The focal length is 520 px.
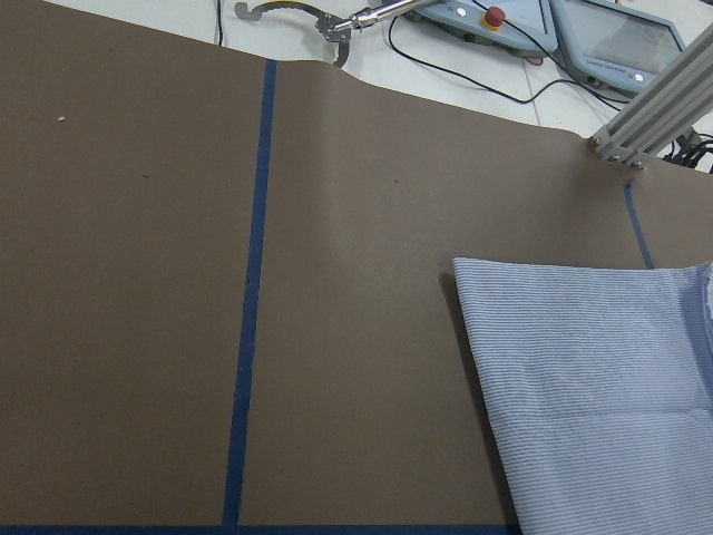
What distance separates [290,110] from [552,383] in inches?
12.62

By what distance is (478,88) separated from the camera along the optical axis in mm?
753

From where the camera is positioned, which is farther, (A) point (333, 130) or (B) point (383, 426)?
(A) point (333, 130)

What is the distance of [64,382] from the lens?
30.2 centimetres

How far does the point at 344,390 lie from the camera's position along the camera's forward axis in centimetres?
35.6

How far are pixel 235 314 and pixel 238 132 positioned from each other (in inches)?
6.52

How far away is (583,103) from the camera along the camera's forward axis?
0.825 metres

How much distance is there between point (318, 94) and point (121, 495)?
0.363 metres

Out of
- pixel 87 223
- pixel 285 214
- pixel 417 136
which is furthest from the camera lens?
pixel 417 136

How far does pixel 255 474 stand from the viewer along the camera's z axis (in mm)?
313

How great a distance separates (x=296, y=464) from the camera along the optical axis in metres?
0.323

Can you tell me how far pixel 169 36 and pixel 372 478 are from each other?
1.326 ft

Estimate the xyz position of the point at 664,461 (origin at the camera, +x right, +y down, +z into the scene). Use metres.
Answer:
(0.245, 0.152, 0.410)

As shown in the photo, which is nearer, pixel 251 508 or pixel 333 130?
pixel 251 508

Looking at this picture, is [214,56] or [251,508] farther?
[214,56]

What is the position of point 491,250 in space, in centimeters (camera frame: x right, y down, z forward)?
(12.1, -1.8, 46.5)

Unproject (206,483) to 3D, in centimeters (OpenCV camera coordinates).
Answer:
(-8.8, 12.4, 30.2)

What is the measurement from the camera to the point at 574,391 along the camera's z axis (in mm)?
414

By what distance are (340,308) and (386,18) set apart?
49.4 centimetres

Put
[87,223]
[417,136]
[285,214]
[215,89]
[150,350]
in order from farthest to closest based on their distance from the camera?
[417,136], [215,89], [285,214], [87,223], [150,350]

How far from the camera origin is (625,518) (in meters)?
0.374

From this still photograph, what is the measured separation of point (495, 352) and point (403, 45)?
514 millimetres

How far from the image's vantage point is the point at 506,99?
76.2 cm
